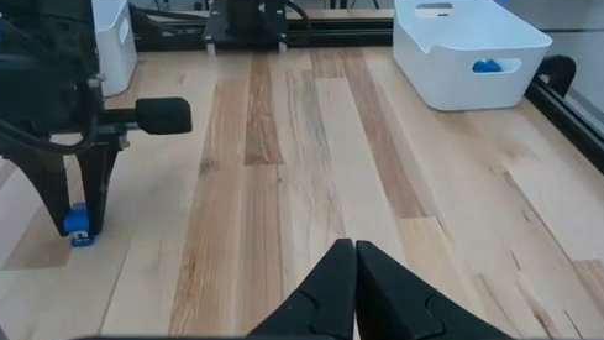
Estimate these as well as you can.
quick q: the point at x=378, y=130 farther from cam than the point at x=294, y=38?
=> no
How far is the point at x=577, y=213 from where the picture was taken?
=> I'd estimate 35.0 cm.
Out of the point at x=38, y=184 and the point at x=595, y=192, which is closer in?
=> Should be the point at x=38, y=184.
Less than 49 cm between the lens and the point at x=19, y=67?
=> yes
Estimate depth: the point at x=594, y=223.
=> It's roughly 34.0 cm from the lens.
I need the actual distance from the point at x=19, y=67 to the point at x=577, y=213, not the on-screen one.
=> Best guess: 43.6 cm.
